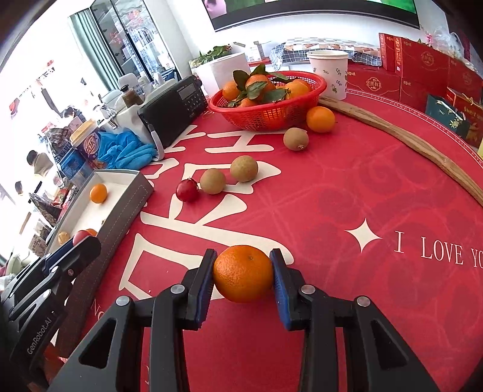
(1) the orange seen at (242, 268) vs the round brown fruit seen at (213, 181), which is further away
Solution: the round brown fruit
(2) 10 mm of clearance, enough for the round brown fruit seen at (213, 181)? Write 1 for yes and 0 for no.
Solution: 0
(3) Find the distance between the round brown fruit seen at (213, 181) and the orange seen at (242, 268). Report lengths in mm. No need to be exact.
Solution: about 100 mm
